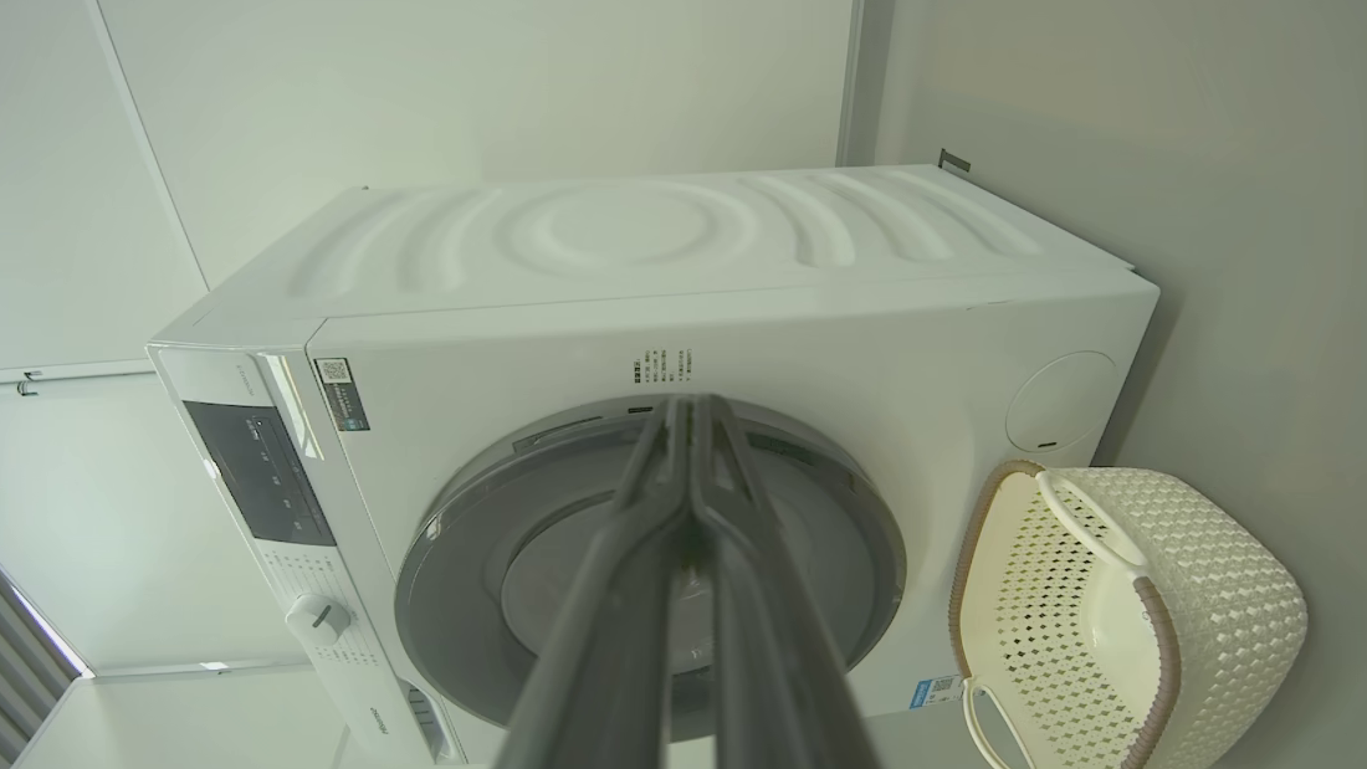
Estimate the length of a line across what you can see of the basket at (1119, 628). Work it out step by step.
Physical size ≈ 29.7 cm
Opposite edges: (949, 616), (1301, 642)
Size in the image = √((1301 − 949)² + (642 − 616)²) = 353 px
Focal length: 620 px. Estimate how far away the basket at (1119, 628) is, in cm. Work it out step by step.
Depth = focal length × physical size / size in the image = 620 × 29.7 / 353 = 52.2 cm
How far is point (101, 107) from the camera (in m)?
0.833
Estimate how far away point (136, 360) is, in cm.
99.6
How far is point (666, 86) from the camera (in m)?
0.961
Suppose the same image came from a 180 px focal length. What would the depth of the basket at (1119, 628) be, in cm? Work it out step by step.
Depth = focal length × physical size / size in the image = 180 × 29.7 / 353 = 15.1 cm
